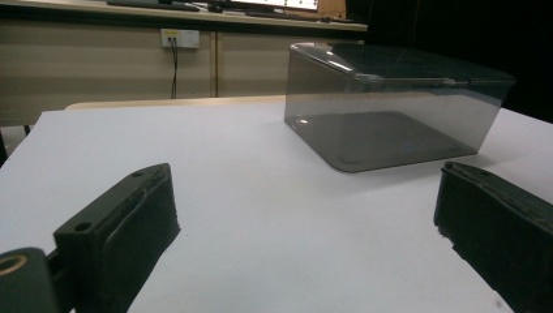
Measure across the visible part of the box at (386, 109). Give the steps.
True span: about 25.4 cm
Opposite edges: (285, 102), (493, 118)
Apparent span = sqrt((493 - 285)^2 + (118 - 102)^2) = 209 px
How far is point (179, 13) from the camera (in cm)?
124.1
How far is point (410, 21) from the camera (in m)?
1.389
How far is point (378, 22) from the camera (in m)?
1.361
